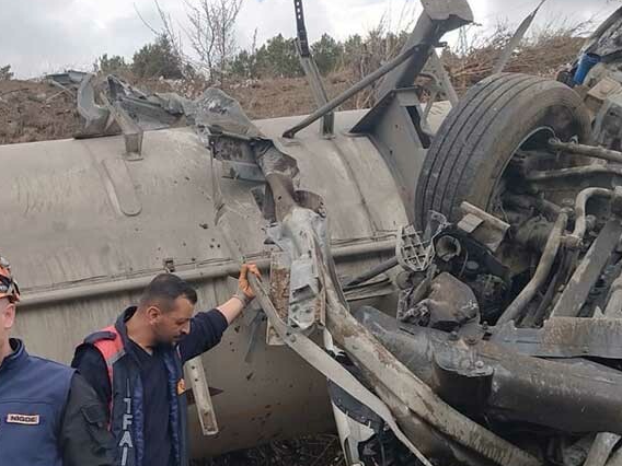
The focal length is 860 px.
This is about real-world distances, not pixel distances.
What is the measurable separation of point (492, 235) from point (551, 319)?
30.8 inches

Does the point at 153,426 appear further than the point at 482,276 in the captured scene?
No

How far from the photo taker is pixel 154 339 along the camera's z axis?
8.77 feet

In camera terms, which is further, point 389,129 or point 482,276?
point 389,129

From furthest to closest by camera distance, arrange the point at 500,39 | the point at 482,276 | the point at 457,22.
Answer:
1. the point at 500,39
2. the point at 457,22
3. the point at 482,276

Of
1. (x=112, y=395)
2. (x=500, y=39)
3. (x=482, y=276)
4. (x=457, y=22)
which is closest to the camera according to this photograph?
(x=112, y=395)

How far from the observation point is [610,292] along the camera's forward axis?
3385mm

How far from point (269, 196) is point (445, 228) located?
78cm

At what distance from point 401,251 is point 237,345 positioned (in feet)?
3.29

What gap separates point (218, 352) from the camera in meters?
3.99

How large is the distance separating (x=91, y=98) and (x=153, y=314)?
2.24m

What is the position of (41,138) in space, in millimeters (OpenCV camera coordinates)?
(-3100, -1089, 9641)

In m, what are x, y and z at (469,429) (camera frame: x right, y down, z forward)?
(0.49, 0.62, 2.81)

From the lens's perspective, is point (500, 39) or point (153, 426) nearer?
point (153, 426)

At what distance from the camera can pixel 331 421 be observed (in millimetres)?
4583

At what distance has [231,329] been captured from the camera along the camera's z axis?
400 cm

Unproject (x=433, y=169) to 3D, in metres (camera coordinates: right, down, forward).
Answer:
(0.56, -0.30, 4.09)

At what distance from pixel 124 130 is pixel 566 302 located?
7.53ft

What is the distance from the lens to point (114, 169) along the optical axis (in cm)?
422

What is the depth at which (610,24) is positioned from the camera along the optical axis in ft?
16.0

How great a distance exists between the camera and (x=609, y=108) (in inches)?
178

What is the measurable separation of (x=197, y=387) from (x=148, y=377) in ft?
3.67

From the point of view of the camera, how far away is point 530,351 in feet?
9.82
